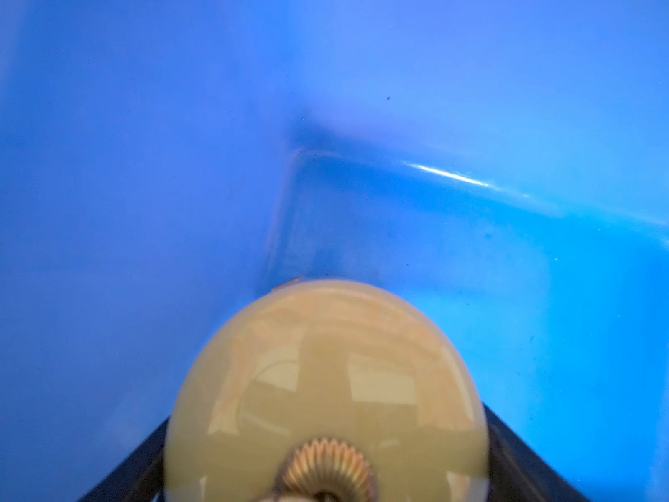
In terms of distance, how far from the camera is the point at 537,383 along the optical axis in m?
0.161

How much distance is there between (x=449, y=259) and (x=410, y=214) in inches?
1.28

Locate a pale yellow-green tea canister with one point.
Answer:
[325, 382]

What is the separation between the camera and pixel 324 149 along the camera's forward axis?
6.09 inches

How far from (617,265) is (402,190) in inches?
5.12

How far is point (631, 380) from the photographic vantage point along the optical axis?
0.537ft

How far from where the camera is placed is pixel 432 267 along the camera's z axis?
160 millimetres

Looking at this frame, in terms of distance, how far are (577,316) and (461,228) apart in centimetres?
8.1

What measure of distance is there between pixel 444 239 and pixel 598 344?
0.104m

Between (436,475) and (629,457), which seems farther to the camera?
(629,457)

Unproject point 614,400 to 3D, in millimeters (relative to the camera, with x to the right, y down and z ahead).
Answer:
(158, 79, 163)

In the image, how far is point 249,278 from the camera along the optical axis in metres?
0.154

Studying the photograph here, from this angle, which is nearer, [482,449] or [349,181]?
[482,449]

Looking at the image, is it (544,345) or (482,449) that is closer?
(482,449)

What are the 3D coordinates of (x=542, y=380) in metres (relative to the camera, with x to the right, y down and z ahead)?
(0.117, 0.068, 0.162)

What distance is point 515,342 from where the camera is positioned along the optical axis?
0.530ft

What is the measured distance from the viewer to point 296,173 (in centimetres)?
15.4

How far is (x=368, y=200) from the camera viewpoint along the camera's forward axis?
6.26 inches
